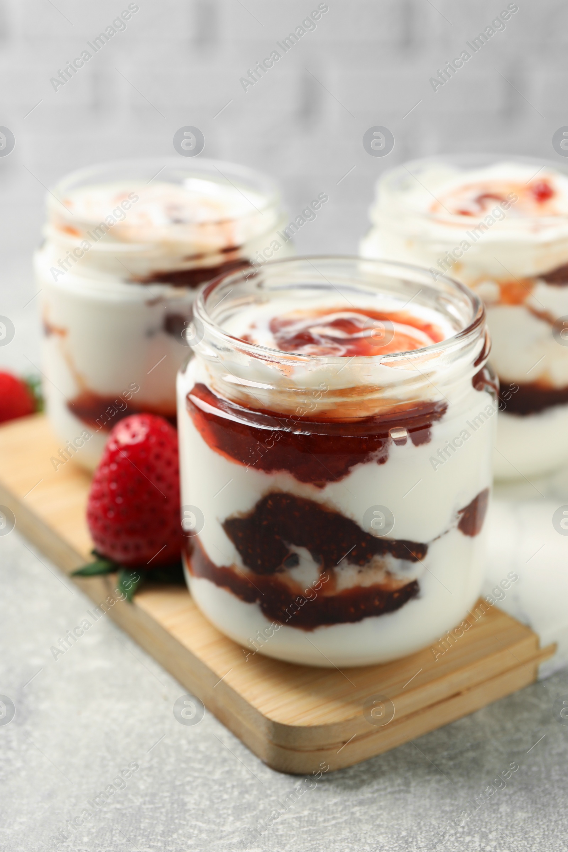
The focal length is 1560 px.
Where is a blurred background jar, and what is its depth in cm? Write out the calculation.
Position in the image: (139, 280)
Edge pixels: (54, 429), (210, 160)
Size in pixels = sqrt((210 - 54)^2 + (429 - 160)^2) = 311 px
Physical size ≈ 8.7 cm
Depth = focal length * physical size / size in pixels = 1560 * 8.7 / 311 = 43.6 cm
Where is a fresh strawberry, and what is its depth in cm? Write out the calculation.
Position in the image: (138, 494)
Edge pixels: (135, 566), (141, 414)
Size in pixels = sqrt((141 - 135)^2 + (566 - 414)^2) = 152 px
Physical size ≈ 3.9 cm
Depth = focal length * physical size / size in pixels = 1560 * 3.9 / 152 = 40.0 cm
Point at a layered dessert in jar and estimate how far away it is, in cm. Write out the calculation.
Position in the image: (337, 458)
Edge pixels: (330, 663), (344, 261)
Size in pixels = sqrt((344 - 330)^2 + (663 - 261)^2) = 402 px
Physical size ≈ 9.1 cm
Depth = focal length * physical size / size in pixels = 1560 * 9.1 / 402 = 35.3 cm
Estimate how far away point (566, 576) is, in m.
0.405
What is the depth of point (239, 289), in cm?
39.3
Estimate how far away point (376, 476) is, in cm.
34.3
